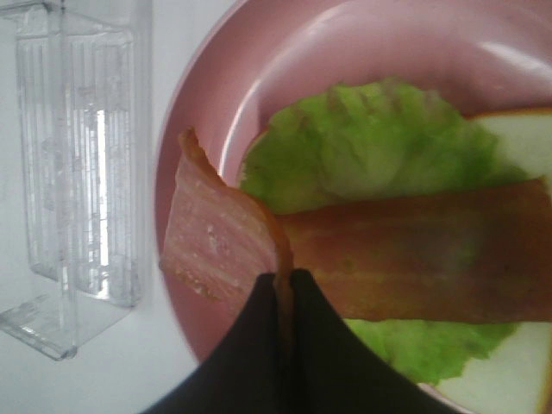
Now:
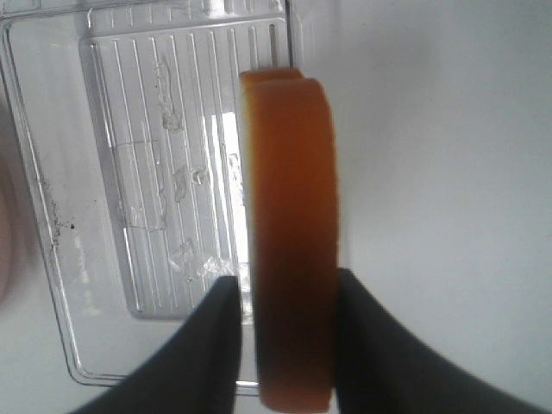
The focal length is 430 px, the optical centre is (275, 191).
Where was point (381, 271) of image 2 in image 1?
out of view
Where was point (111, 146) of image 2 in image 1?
out of view
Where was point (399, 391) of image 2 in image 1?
on the gripper
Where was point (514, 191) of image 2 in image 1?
out of view
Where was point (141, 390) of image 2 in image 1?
on the gripper
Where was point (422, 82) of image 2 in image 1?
out of view
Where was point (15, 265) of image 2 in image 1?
out of view
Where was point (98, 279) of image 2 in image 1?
out of view
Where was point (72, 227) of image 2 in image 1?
out of view
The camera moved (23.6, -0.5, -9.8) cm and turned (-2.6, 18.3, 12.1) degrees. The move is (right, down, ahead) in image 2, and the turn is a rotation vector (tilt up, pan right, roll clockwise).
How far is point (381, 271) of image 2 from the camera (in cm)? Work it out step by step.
In image 1: out of view, so can't triangulate
Depth ≈ 24.5 cm
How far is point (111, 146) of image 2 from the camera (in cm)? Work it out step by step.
In image 1: out of view, so can't triangulate
Depth ≈ 25.3 cm
